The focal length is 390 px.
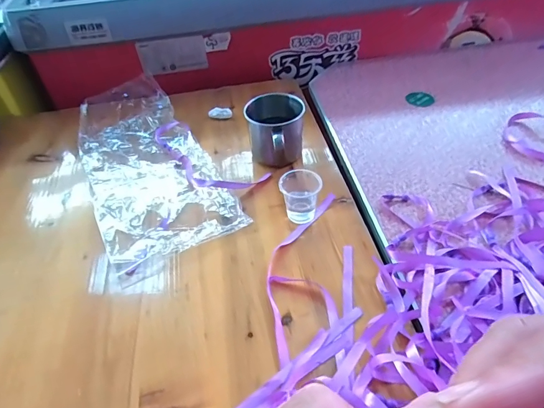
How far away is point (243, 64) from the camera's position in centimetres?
83.5

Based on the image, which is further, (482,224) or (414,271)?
(482,224)

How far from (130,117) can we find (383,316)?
20.62 inches

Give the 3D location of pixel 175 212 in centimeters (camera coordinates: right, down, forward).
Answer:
(-12.5, 1.1, 50.4)

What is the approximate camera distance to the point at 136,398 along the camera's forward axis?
34.7cm

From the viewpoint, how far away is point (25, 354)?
0.381m

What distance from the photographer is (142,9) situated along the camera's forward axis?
0.698 metres

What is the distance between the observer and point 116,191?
0.533 meters

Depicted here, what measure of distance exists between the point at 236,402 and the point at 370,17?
0.714 meters

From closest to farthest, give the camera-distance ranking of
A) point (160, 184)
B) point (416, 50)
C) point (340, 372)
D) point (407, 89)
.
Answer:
point (340, 372)
point (160, 184)
point (407, 89)
point (416, 50)

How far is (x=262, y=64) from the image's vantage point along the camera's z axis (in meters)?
0.838

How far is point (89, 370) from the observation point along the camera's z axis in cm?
36.6

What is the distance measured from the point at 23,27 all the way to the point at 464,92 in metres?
0.783

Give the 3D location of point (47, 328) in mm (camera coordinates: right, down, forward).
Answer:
(-231, 128, 398)

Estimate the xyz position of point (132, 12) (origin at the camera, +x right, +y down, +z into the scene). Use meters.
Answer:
(-0.250, -0.343, 0.692)

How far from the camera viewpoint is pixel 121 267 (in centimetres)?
44.8

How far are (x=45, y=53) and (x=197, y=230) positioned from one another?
0.499m

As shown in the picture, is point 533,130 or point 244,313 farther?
point 533,130

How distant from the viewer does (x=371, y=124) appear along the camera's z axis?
2.069 ft

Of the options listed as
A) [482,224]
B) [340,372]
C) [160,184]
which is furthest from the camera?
[160,184]

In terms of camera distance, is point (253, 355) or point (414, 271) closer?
point (253, 355)

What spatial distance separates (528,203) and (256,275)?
34.5 cm

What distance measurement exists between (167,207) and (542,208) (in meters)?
0.461
